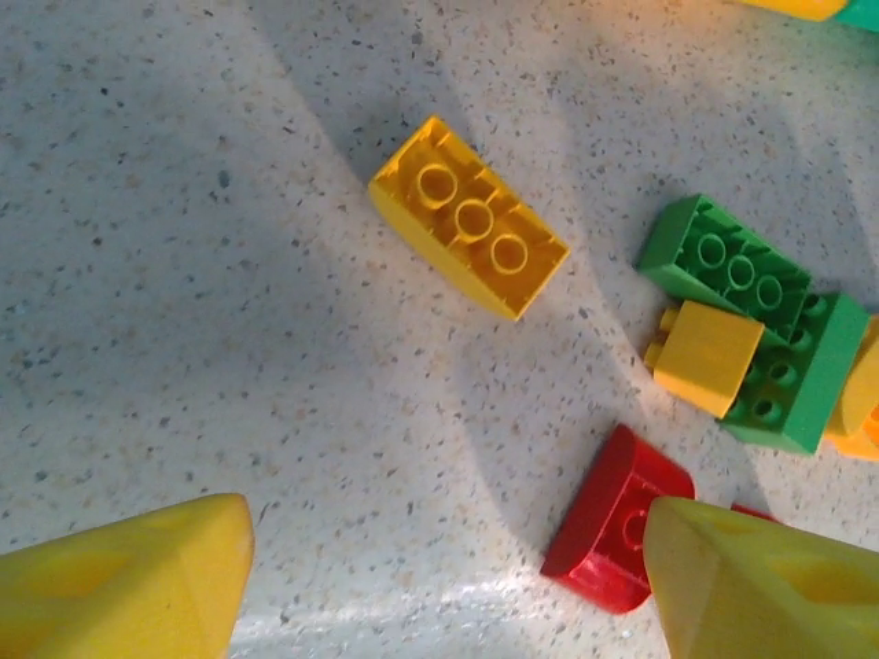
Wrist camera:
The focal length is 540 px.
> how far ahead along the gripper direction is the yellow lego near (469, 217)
About 104 mm, forward only.
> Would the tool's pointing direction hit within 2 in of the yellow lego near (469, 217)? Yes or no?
yes
